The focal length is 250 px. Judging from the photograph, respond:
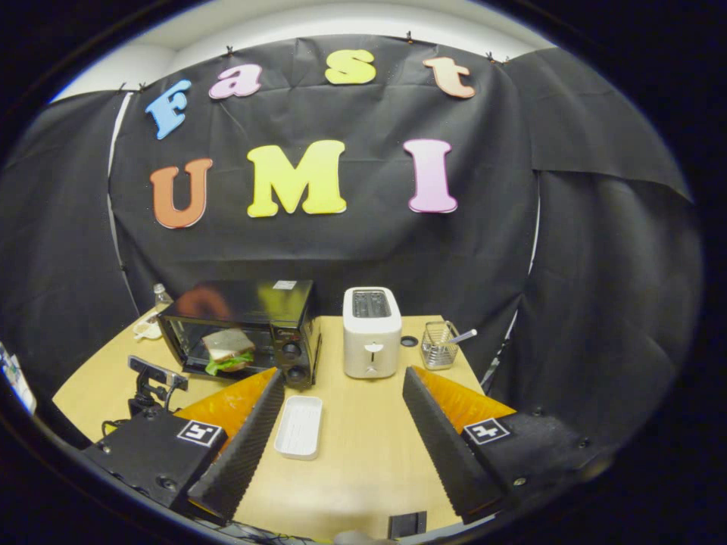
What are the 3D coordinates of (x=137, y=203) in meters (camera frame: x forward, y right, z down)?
(0.684, -0.998, -0.370)

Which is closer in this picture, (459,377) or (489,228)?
(459,377)

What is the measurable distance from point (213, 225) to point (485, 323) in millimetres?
1180

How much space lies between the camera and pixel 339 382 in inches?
19.24

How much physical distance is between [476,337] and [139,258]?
1598 millimetres

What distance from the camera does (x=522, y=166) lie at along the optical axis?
714 mm

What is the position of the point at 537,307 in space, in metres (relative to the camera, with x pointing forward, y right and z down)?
(0.769, 0.698, 0.148)

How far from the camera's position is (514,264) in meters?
0.838

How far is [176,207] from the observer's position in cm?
72.2

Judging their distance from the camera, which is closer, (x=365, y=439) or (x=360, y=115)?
(x=365, y=439)

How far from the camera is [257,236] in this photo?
788mm

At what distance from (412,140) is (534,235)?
63.1cm

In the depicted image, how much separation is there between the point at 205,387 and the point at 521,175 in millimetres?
1274

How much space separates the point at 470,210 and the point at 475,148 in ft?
0.890

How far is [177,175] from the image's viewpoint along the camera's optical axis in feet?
2.225

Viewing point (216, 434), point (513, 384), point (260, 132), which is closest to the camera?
point (216, 434)

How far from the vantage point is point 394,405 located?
1.383ft

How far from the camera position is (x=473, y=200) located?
77.0 centimetres

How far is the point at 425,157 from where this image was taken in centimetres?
72.2

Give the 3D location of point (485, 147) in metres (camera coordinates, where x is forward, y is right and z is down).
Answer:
(0.707, 0.475, -0.524)

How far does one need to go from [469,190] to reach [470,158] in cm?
13.9

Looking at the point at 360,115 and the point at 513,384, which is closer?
the point at 360,115

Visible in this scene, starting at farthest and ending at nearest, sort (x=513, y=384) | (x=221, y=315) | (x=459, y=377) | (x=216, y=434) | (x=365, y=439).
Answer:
(x=513, y=384) > (x=459, y=377) > (x=221, y=315) > (x=365, y=439) > (x=216, y=434)
